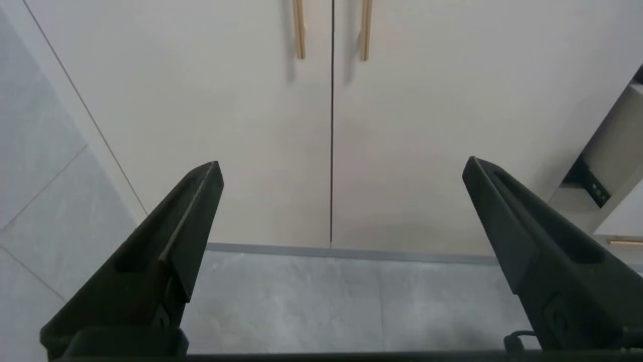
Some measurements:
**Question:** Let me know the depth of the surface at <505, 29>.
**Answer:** Its depth is about 37.5 cm.

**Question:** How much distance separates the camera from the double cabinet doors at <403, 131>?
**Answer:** Roughly 47.8 cm.

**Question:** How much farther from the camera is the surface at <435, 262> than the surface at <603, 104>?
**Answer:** About 33.2 cm.

